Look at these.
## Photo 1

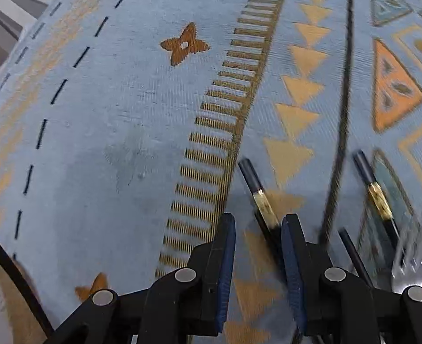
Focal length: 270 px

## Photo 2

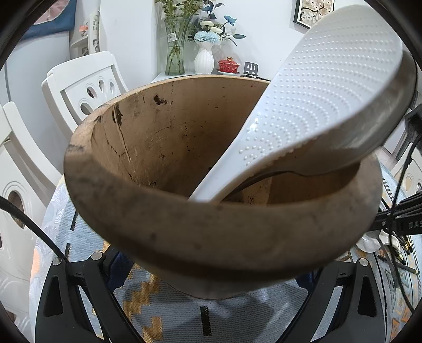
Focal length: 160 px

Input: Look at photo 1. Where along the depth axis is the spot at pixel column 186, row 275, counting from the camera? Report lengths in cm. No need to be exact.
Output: 8 cm
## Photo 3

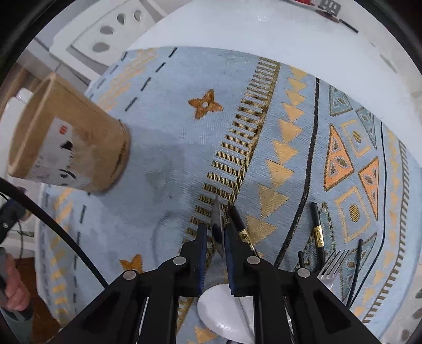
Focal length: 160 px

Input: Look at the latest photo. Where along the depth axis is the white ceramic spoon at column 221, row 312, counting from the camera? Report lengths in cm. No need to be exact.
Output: 12 cm
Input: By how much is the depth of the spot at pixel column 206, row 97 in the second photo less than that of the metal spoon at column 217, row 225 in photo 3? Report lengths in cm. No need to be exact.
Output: 5 cm
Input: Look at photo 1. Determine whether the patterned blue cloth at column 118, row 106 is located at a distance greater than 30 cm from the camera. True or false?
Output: False
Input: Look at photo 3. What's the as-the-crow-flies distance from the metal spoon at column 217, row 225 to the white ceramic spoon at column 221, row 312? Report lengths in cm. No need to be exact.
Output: 9 cm
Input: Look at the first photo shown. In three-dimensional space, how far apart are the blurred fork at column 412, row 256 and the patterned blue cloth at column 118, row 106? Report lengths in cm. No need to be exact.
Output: 22 cm
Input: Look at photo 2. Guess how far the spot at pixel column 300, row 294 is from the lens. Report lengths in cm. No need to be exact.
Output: 10 cm
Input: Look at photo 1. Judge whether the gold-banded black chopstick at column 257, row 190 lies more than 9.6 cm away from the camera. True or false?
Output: True
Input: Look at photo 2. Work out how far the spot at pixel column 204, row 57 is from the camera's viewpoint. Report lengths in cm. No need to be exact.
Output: 57 cm
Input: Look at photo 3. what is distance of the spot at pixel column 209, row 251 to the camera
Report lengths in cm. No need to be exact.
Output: 14 cm
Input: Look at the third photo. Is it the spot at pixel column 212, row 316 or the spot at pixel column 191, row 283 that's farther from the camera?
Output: The spot at pixel column 212, row 316
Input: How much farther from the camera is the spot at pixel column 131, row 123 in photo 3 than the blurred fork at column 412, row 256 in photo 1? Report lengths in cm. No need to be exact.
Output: 6 cm
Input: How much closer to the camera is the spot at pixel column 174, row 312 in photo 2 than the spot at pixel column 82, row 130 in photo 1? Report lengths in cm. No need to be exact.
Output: 11 cm
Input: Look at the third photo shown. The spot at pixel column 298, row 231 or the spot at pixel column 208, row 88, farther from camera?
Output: The spot at pixel column 208, row 88
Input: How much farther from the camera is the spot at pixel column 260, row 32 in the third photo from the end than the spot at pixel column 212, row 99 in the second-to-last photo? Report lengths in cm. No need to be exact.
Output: 10 cm
